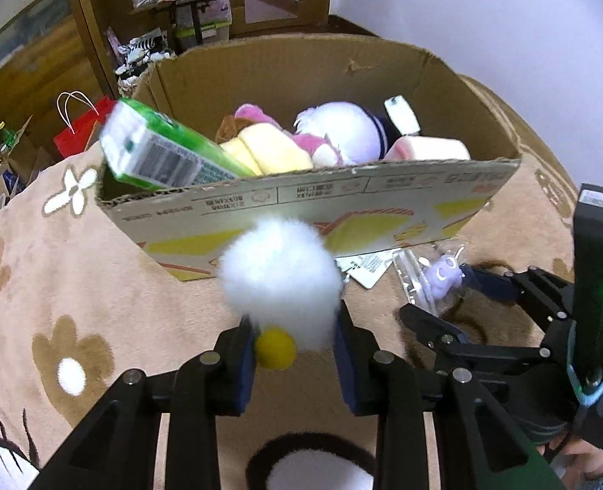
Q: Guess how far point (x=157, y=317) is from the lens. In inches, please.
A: That's 6.8 in.
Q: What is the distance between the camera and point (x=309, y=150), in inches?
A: Estimated at 6.6 in.
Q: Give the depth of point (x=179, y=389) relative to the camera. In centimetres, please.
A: It's about 6.0 cm away.
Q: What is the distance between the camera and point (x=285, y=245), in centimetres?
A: About 11.5 cm from the camera.
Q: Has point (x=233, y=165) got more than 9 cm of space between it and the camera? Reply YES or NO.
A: YES
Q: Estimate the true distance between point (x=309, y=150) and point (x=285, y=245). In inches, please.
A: Approximately 3.2 in.
